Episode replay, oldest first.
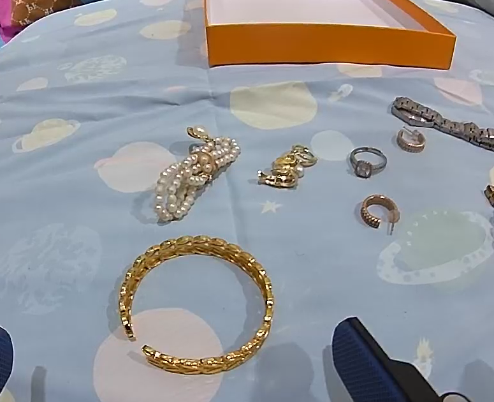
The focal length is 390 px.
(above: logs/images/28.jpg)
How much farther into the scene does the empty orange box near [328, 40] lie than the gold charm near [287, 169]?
Around 8.2 centimetres deeper.
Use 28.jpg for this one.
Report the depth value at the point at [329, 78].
It's about 27.2 centimetres away.
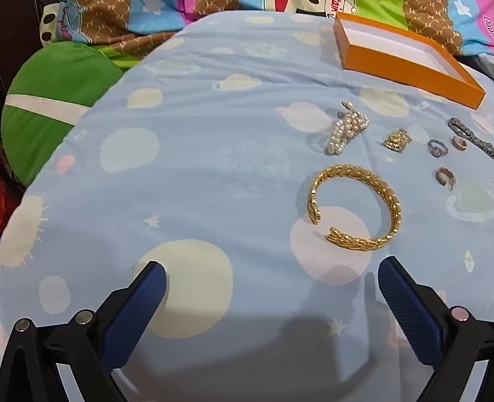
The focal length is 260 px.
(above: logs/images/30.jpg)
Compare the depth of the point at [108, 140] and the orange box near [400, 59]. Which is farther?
I'd go with the orange box near [400, 59].
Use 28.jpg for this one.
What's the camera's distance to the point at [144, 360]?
That's 12.9 centimetres.
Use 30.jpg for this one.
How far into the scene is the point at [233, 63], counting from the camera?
Roughly 25.7 centimetres from the viewpoint.
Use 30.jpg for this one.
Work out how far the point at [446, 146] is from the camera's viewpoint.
The point at [446, 146] sits about 18.4 centimetres away.
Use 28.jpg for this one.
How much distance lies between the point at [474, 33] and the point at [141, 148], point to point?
It's about 41.2 centimetres.
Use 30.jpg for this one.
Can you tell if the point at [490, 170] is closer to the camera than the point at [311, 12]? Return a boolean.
True
